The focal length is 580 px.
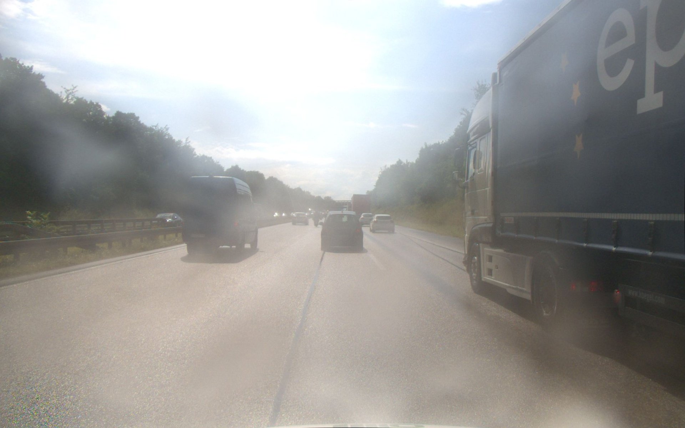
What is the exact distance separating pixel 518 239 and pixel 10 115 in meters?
66.1

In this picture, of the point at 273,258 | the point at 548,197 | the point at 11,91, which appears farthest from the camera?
the point at 11,91

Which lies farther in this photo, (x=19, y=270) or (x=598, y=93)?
(x=19, y=270)

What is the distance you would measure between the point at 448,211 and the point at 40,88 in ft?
162

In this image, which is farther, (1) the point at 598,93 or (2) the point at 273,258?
(2) the point at 273,258

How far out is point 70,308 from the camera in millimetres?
8937

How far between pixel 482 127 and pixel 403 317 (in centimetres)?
458

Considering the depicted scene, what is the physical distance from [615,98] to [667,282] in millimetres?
1878

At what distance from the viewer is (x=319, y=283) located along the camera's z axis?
12.4 metres

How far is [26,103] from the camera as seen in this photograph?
6363 cm

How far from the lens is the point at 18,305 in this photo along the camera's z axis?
29.8ft

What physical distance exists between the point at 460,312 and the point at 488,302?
147cm

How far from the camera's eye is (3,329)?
24.1 ft

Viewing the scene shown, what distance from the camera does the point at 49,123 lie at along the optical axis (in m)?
66.3

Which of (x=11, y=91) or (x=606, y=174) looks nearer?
(x=606, y=174)

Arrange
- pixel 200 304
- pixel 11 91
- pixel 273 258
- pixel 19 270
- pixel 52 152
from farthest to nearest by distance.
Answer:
pixel 52 152 → pixel 11 91 → pixel 273 258 → pixel 19 270 → pixel 200 304

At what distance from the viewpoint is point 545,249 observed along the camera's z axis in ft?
29.6

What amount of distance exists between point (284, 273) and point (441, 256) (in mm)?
7822

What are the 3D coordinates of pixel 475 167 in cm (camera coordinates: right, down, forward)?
(262, -86, 1190)

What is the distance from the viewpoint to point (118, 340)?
6635 millimetres

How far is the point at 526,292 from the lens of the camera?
8.46 m

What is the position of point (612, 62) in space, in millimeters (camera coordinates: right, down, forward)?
(2737, -1458, 5971)

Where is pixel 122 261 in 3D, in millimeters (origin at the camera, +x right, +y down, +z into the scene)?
(-6679, 1432, 17062)
